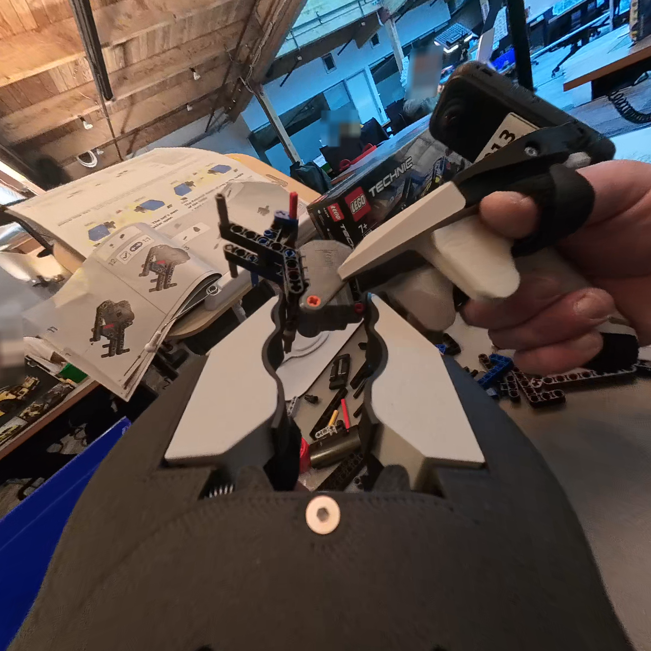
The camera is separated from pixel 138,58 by 163.1 inches.
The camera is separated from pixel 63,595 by 1.7 inches.
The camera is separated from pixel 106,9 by 122.9 inches.
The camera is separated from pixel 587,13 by 147.2 inches.
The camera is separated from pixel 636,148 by 16.9 inches.
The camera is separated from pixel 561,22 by 154.1 inches.
